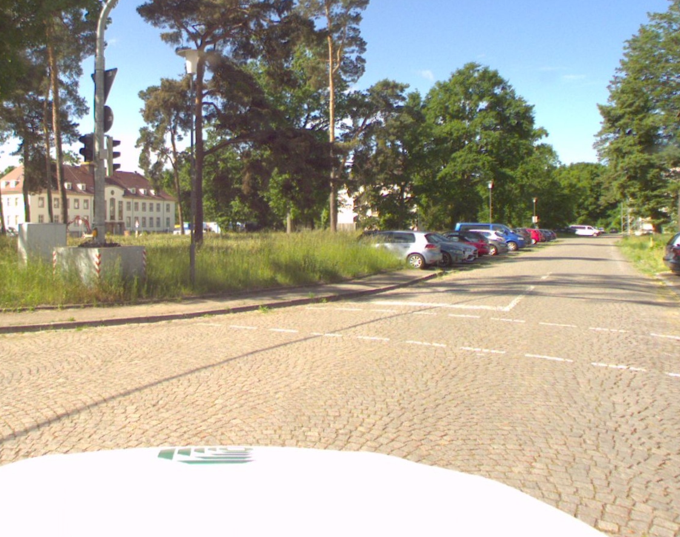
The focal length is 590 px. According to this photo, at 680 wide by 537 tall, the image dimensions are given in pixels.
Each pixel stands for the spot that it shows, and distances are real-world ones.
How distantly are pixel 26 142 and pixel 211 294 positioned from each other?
159ft

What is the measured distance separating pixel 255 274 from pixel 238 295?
1.70 m

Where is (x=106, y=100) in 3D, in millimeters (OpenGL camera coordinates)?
(-5113, 3609, -11873)

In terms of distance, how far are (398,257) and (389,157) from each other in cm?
5020

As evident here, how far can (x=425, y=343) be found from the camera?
8133mm

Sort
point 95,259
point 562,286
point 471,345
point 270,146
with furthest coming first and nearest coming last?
1. point 270,146
2. point 562,286
3. point 95,259
4. point 471,345

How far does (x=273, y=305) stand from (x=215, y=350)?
16.2 ft

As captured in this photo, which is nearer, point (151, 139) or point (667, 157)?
point (151, 139)

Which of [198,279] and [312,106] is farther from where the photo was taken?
[312,106]

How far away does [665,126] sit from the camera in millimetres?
79155

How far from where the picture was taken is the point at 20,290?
33.4 ft

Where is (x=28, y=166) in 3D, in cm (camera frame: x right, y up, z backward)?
(-3069, 979, -5219)

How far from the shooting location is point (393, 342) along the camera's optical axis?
8.11 meters

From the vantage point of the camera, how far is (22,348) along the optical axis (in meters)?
6.88

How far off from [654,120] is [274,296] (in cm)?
7583

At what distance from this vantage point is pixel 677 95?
77966mm

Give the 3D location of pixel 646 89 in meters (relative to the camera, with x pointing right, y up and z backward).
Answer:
(34.82, 21.39, -79.65)

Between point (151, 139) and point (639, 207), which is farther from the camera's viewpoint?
point (639, 207)

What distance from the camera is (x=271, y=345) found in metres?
7.67

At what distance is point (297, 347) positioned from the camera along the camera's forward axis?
7536 mm

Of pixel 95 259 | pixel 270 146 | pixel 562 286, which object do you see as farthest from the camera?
pixel 270 146

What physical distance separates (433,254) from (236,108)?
9.50 meters

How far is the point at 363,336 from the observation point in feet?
27.8
